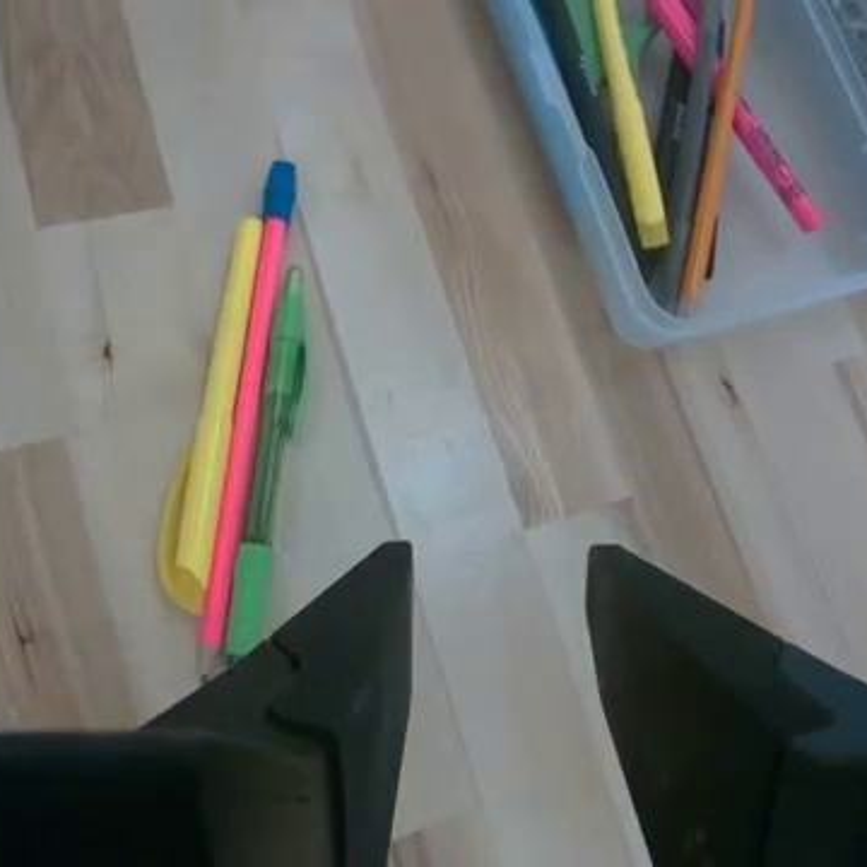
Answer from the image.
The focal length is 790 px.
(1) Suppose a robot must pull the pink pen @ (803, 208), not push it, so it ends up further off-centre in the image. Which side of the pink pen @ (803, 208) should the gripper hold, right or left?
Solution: right
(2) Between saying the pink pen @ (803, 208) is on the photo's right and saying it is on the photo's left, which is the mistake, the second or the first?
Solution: the second
